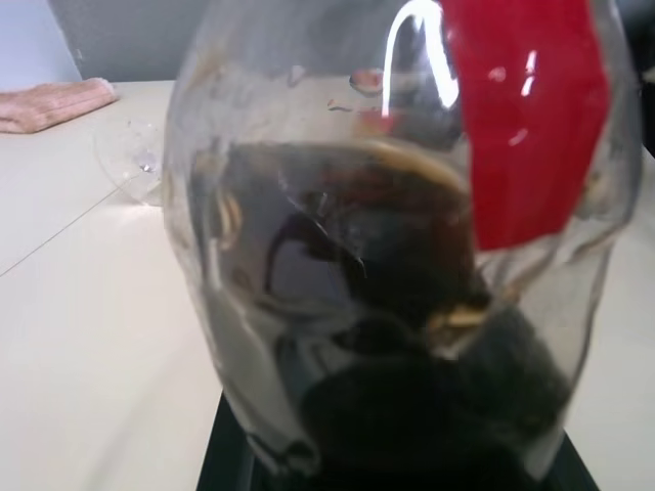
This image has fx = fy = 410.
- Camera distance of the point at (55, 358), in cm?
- 19.7 centimetres
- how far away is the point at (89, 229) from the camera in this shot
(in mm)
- 299 millimetres
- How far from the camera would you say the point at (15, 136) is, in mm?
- 525 millimetres
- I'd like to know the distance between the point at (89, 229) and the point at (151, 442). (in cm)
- 19.9 centimetres
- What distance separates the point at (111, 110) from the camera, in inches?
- 22.6 inches
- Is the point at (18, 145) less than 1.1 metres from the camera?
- yes
